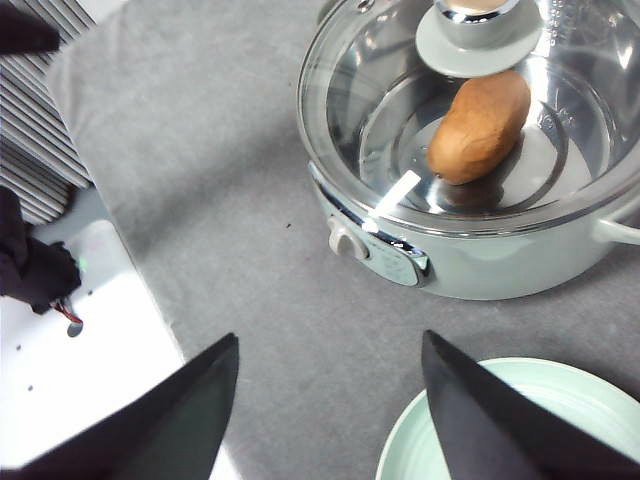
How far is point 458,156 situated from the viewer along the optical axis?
1.055 ft

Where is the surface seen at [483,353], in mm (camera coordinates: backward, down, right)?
(-349, 88, 119)

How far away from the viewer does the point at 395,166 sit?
1.284ft

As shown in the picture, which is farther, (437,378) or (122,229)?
(122,229)

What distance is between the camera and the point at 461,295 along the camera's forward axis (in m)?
0.328

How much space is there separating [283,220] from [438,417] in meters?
0.352

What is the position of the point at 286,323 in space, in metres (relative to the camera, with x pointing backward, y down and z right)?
(-0.404, 0.076, -0.038)

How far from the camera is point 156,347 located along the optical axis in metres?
0.429

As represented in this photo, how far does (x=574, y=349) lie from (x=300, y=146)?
313 mm

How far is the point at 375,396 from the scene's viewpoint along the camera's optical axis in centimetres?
35.8

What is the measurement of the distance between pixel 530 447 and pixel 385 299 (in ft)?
1.037

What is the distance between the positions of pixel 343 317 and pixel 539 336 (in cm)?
15.4

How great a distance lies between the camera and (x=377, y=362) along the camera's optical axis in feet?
1.208

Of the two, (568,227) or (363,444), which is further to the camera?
(363,444)

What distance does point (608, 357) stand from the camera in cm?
32.5

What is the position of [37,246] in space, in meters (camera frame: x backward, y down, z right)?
(-0.451, 0.008, -0.289)

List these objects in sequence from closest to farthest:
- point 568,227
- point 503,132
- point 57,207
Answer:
point 568,227
point 503,132
point 57,207

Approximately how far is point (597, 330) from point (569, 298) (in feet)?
0.095

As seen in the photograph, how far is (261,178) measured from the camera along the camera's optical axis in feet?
1.566

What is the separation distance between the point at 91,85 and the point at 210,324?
41.0 cm

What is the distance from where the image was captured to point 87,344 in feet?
1.480

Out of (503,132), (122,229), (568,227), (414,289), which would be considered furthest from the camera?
(122,229)

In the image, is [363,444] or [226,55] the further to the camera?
[226,55]
